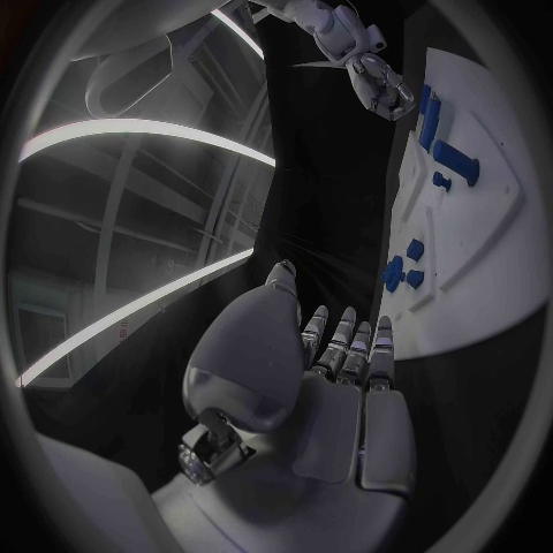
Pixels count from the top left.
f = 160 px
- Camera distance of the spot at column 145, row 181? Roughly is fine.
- about 1.3 m
